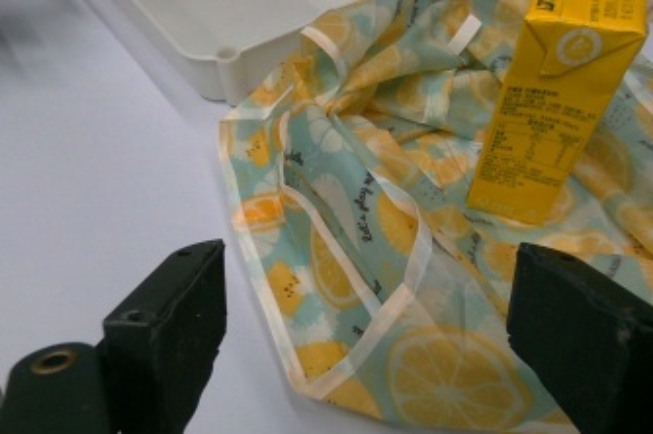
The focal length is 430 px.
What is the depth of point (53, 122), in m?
0.300
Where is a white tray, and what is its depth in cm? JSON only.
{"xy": [217, 57], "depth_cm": 27.3}
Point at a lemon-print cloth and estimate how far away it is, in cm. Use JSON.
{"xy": [380, 262], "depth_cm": 16.6}
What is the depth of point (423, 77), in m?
0.269
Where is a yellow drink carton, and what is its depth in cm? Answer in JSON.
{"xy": [583, 34], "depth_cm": 15.1}
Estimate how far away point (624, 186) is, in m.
0.226
